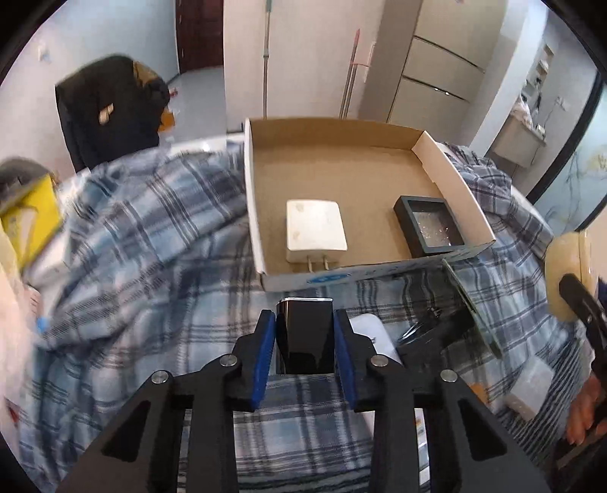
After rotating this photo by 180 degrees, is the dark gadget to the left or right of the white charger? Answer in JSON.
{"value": "left"}

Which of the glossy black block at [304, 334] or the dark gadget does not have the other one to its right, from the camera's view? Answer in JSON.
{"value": "the dark gadget"}

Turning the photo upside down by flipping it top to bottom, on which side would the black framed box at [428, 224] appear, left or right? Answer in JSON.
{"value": "right"}

